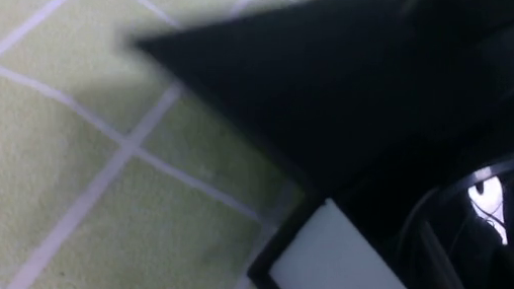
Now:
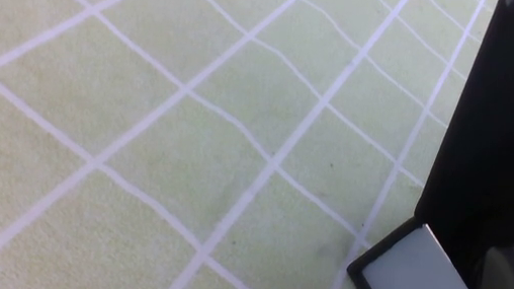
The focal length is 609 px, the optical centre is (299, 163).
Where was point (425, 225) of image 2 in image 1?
[329, 200]
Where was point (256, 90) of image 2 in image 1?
[99, 48]
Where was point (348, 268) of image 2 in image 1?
[249, 271]
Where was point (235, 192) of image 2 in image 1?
[64, 197]
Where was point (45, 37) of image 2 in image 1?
out of view
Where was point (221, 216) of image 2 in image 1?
[40, 238]
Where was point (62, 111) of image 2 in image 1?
out of view
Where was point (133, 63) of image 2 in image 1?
out of view
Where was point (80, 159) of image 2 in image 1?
out of view
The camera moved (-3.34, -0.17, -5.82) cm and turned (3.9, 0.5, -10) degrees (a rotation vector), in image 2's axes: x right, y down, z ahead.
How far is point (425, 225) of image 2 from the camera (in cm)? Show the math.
In image 1: (329, 200)
Lens distortion: small
Corrected for the turn = (329, 200) rotated by (-3.9, -0.5, 10) degrees = (313, 246)
Disparity in x = 313 − 425 = -112 px
Pixels from centre = 313 − 299 = 14 px
Depth = (focal length × move right − pixels from centre × move ahead) ÷ disparity = (609 × (-3.34) − 14 × (-5.82)) ÷ (-112) = (-2034.06 − (-81.48)) ÷ (-112) = -1952.58 ÷ (-112) = 17.4 cm
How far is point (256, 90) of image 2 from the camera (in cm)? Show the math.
In image 1: (99, 48)
Lens distortion: small
Corrected for the turn = (99, 48) rotated by (-3.9, -0.5, 10) degrees = (115, 57)
Disparity in x = 115 − 256 = -141 px
Pixels from centre = 115 − 299 = -184 px
Depth = (focal length × move right − pixels from centre × move ahead) ÷ disparity = (609 × (-3.34) − (-184) × (-5.82)) ÷ (-141) = (-2034.06 − 1070.88) ÷ (-141) = -3104.94 ÷ (-141) = 22.0 cm
